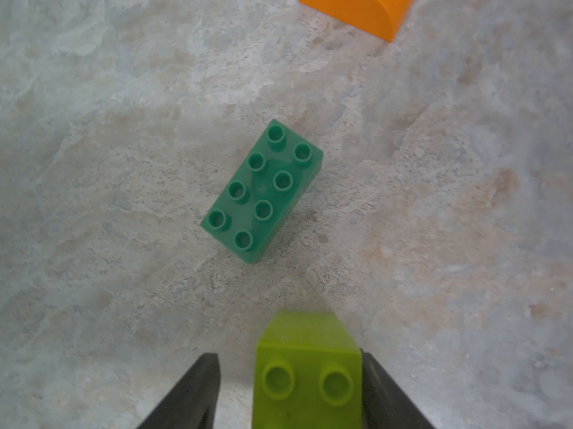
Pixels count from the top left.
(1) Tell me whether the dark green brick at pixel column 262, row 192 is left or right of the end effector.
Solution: Left.
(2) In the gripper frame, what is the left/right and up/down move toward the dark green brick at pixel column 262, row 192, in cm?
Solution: Left 1.2 centimeters / up 5.1 centimeters.
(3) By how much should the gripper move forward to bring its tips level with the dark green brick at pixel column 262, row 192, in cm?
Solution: 4.3 centimeters.
